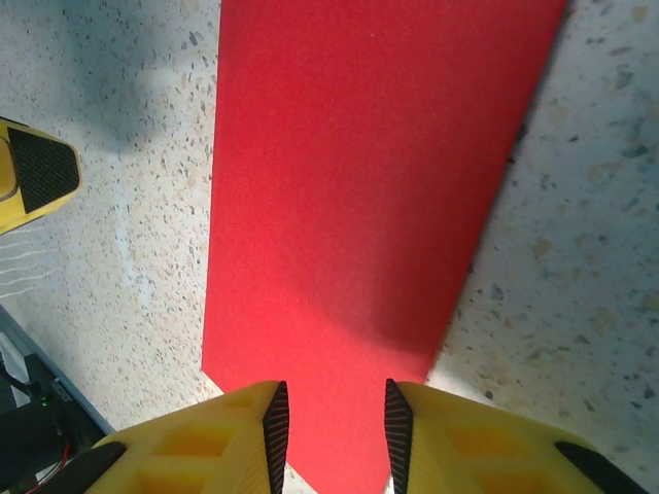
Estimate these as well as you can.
From the look of it, the surface at (508, 286) is 8.5 cm from the camera.
From the look of it, the surface at (275, 170) is 12.2 cm from the camera.
From the look of it, the surface at (561, 65) is 7.0 cm from the camera.
From the look of it, the surface at (393, 148) is 9.4 cm from the camera.
From the look of it, the surface at (424, 142) is 8.9 cm from the camera.
From the look of it, the surface at (455, 184) is 8.7 cm from the camera.
Along the camera's viewing axis, the surface at (446, 132) is 8.5 cm out.
